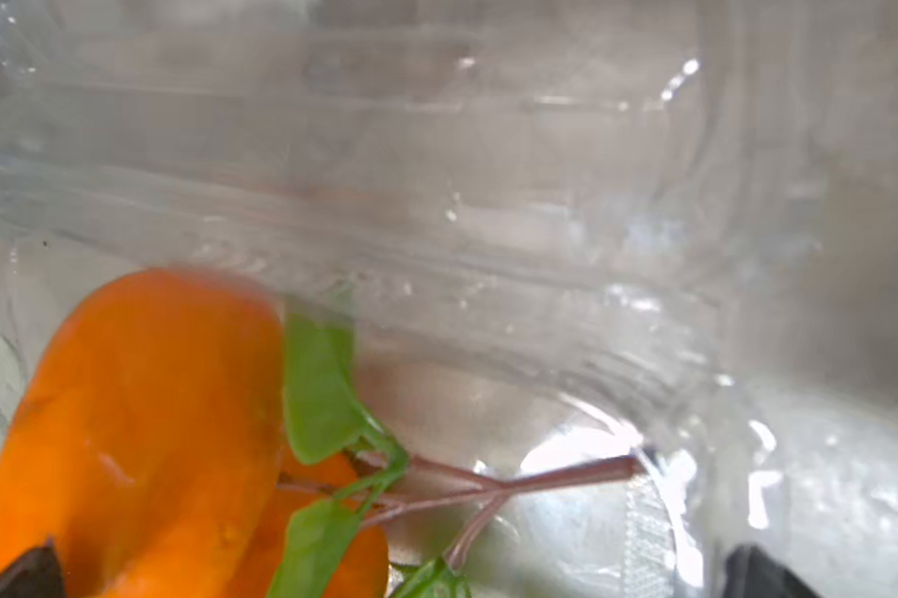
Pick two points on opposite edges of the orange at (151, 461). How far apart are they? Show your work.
True size ≈ 4.5 cm
Opposite edges: (22, 400), (261, 513)
Size in the image = √((261 - 22)² + (513 - 400)²) = 264 px
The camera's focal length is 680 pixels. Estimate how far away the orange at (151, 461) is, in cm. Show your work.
Depth = focal length · true size / size in the image = 680 · 4.5 / 264 = 11.6 cm
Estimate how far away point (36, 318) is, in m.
0.296
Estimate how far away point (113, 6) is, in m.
0.213
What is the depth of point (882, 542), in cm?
11.5
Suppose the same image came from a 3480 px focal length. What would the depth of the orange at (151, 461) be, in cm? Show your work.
Depth = focal length · true size / size in the image = 3480 · 4.5 / 264 = 59.3 cm
